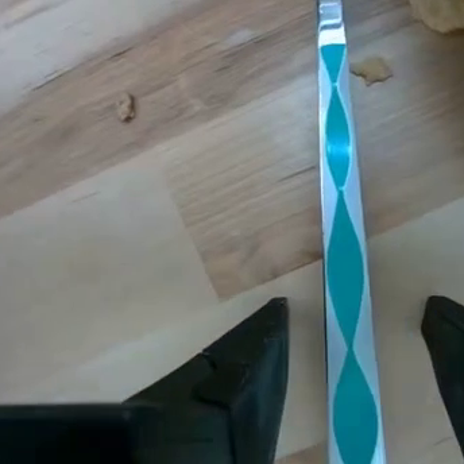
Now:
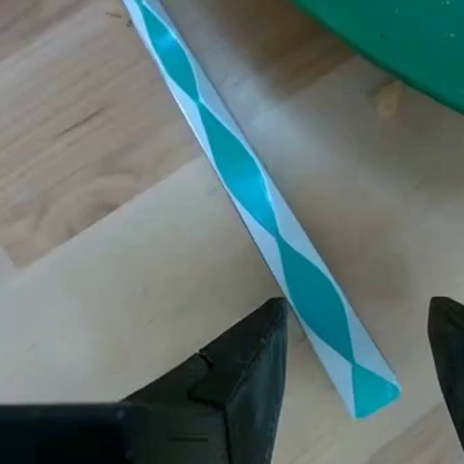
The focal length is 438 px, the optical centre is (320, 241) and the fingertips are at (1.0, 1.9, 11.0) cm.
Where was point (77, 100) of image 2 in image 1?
[301, 151]
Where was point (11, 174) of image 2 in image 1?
[233, 209]
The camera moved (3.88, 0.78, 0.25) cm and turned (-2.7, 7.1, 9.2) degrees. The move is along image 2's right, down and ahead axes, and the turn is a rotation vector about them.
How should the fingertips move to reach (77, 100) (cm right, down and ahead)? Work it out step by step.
In image 1: (301, 151)
Lens distortion: small
Without the rotation = (301, 151) rotated by (2.7, -7.1, -9.2) degrees = (229, 137)
Shift in x = 229 − 77 = 152 px
Pixels from centre = 229 − 320 = -91 px
Depth = (focal length × move right − pixels from centre × move ahead) / shift = (438 × 3.88 − (-91) × 0.25) / 152 = (1699.44 − (-22.75)) / 152 = 1722.19 / 152 = 11.3 cm
Right of the camera = (x − centre x) × depth / focal length = (77 − 320) × 11.3 / 438 = -6.3 cm
Down from the camera = (y − centre y) × depth / focal length = (100 − 241) × 11.3 / 438 = -3.6 cm
Offset = (right, down, depth) − fingertips = (-6.3, -3.6, 11.3) − (1.0, 1.9, 11.0) = (-7.3, -5.5, 0.3) cm
If I closed now, would that point be between the fingertips? no
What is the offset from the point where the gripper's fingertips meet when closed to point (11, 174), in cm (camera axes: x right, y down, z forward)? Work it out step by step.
In image 1: (233, 209)
Lens distortion: small
Without the rotation = (233, 209) rotated by (2.7, -7.1, -9.2) degrees = (169, 206)
Shift in x = 169 − 11 = 158 px
Pixels from centre = 169 − 320 = -151 px
Depth = (focal length × move right − pixels from centre × move ahead) / shift = (438 × 3.88 − (-151) × 0.25) / 158 = (1699.44 − (-37.75)) / 158 = 1737.19 / 158 = 11.0 cm
Right of the camera = (x − centre x) × depth / focal length = (11 − 320) × 11.0 / 438 = -7.8 cm
Down from the camera = (y − centre y) × depth / focal length = (174 − 241) × 11.0 / 438 = -1.7 cm
Offset = (right, down, depth) − fingertips = (-7.8, -1.7, 11.0) − (1.0, 1.9, 11.0) = (-8.8, -3.6, 0.0) cm
If I closed now, would that point be between the fingertips? no
